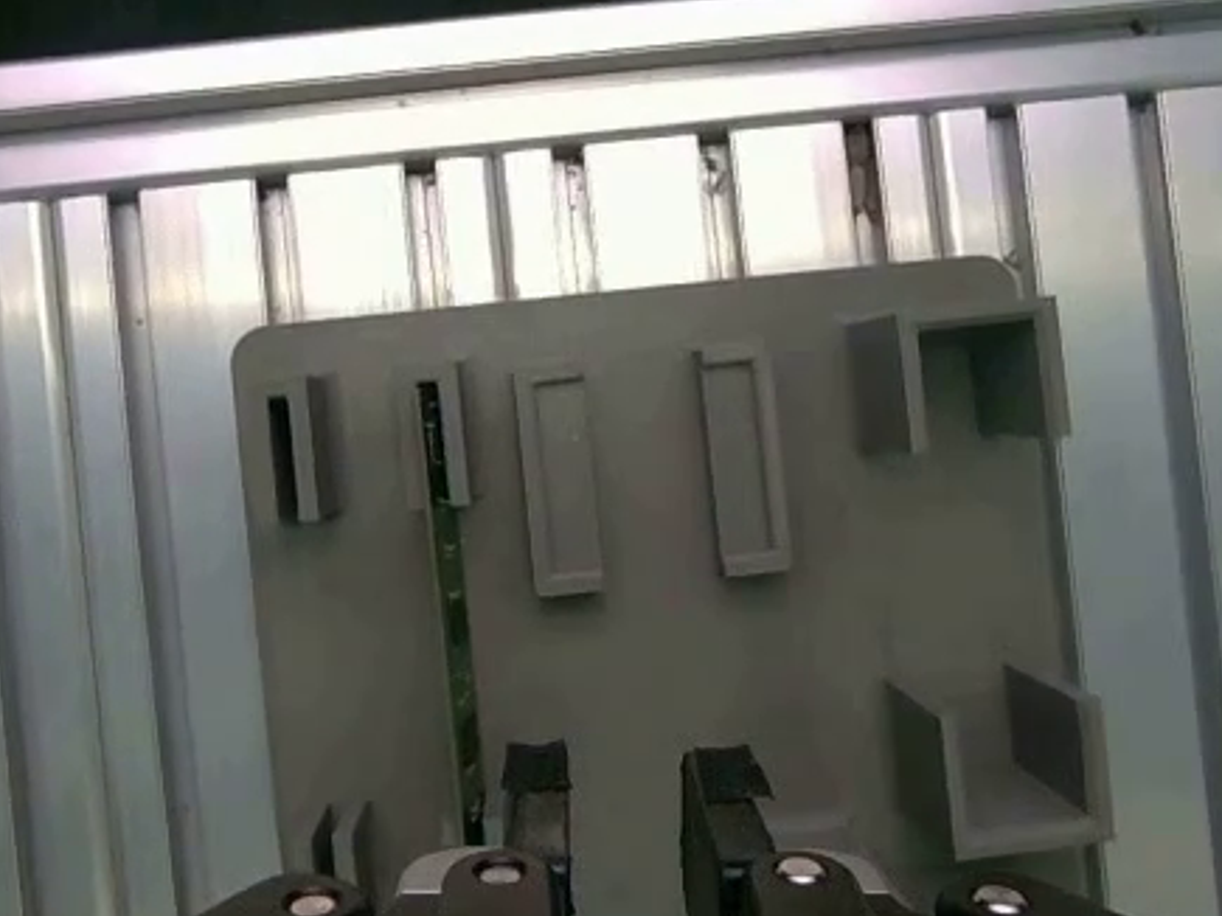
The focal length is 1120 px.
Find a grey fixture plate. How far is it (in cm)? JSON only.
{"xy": [872, 549], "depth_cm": 29.0}
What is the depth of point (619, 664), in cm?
28.7
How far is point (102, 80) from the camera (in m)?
0.295
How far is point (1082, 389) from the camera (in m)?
0.301
